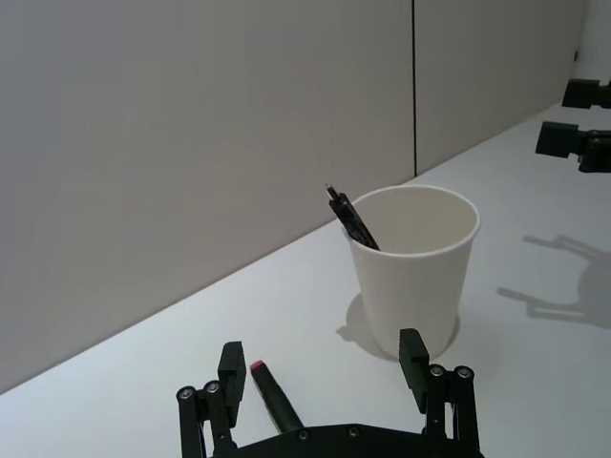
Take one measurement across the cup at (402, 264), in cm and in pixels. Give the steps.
Actual size ≈ 12.6 cm
Endpoints: (381, 348), (422, 186)
Size in pixels = √((422 - 381)² + (348 - 186)²) = 167 px
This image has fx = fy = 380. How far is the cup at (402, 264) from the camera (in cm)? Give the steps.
Distance = focal length × actual size / size in pixels = 380 × 12.6 / 167 = 28.7 cm
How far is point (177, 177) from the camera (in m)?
0.347
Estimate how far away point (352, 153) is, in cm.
45.9
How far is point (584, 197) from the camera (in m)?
0.436
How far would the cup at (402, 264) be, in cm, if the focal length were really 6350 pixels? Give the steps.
Distance = focal length × actual size / size in pixels = 6350 × 12.6 / 167 = 479.1 cm
